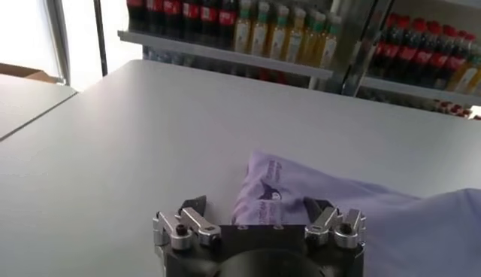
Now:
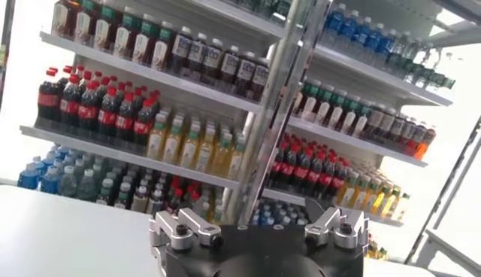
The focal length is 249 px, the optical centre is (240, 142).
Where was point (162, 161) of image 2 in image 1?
[250, 54]
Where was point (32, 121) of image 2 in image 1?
[126, 24]
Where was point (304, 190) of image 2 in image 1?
[409, 76]
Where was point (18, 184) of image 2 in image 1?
hidden
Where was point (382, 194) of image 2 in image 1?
out of view
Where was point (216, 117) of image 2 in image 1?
[298, 3]
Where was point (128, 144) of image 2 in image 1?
[214, 38]
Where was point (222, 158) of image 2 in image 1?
[313, 44]
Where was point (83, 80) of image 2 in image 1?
out of view
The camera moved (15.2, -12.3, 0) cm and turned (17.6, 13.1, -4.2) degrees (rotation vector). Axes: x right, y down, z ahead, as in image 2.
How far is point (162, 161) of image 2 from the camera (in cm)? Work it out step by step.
Match in image 1: (250, 54)
Lens distortion: small
Without the rotation = (250, 54) rotated by (-17.6, -13.1, 4.2) degrees = (197, 132)
Shift in x = 197 - 162 = 35 px
Pixels from centre = 197 - 240 = -43 px
Depth = (focal length * move right - pixels from centre * move ahead) / shift = (249 * 15.2 - (-43) * 0) / 35 = (3784.8 - 0) / 35 = 3784.8 / 35 = 108.1 cm
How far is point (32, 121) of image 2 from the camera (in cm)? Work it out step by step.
Match in image 1: (126, 24)
Lens distortion: small
Without the rotation = (126, 24) rotated by (-17.6, -13.1, 4.2) degrees = (71, 89)
Shift in x = 71 - 32 = 39 px
Pixels from centre = 71 - 240 = -169 px
Depth = (focal length * move right - pixels from centre * move ahead) / shift = (249 * 15.2 - (-169) * 0) / 39 = (3784.8 - 0) / 39 = 3784.8 / 39 = 97.0 cm
